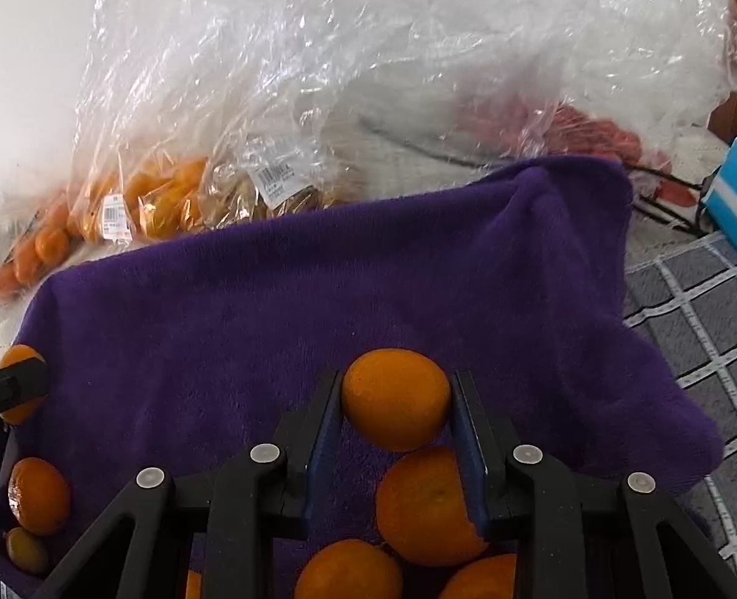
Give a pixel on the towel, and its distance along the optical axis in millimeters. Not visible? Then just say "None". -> (328, 295), 187 millimeters
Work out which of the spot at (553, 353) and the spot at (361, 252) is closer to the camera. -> spot at (553, 353)
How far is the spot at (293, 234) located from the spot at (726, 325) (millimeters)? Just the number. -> 223
